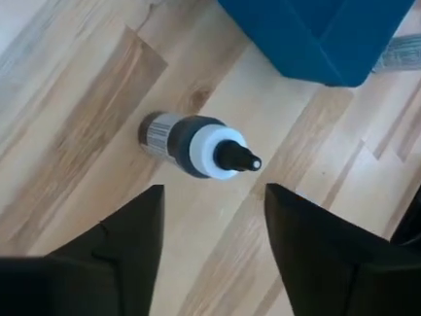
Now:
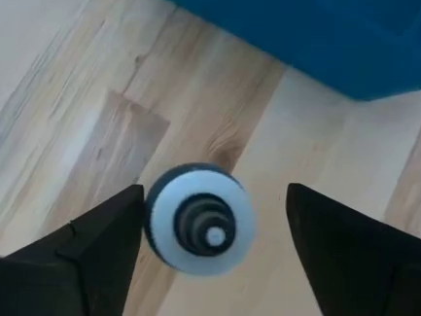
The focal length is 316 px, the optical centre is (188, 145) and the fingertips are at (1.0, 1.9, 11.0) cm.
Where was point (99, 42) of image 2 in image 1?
out of view
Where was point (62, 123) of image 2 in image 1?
[86, 44]
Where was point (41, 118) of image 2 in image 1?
[67, 35]
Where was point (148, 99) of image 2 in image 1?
[154, 42]
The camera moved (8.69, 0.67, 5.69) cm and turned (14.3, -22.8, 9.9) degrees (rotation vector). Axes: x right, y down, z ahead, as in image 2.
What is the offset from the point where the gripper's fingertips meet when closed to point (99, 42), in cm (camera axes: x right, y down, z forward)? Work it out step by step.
Same point in image 1: out of view, so can't triangulate
Depth ≈ 18.8 cm
Right of the camera = (x - centre x) × depth / focal length = (99 - 188) × 18.8 / 316 = -5.3 cm
Down from the camera = (y - centre y) × depth / focal length = (42 - 145) × 18.8 / 316 = -6.1 cm
Offset = (right, down, depth) - fingertips = (-5.3, -6.1, 18.8) - (1.0, 1.9, 11.0) = (-6.3, -8.0, 7.8) cm
Between the fingers? no
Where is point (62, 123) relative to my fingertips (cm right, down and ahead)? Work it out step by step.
Same point in image 1: (86, 44)
Lens distortion: small
Corrected for the turn = (86, 44) rotated by (-14.3, 22.8, -9.9) degrees = (209, 136)
Disparity in x = 209 - 62 = 147 px
Pixels from centre = 209 - 188 = 21 px
Depth = (focal length × move right - pixels from centre × move ahead) / disparity = (316 × 8.69 - 21 × 5.69) / 147 = (2746.04 - 119.49) / 147 = 2626.55 / 147 = 17.9 cm
Right of the camera = (x - centre x) × depth / focal length = (62 - 188) × 17.9 / 316 = -7.1 cm
Down from the camera = (y - centre y) × depth / focal length = (123 - 145) × 17.9 / 316 = -1.2 cm
Offset = (right, down, depth) - fingertips = (-7.1, -1.2, 17.9) - (1.0, 1.9, 11.0) = (-8.1, -3.1, 6.9) cm
Between the fingers? no
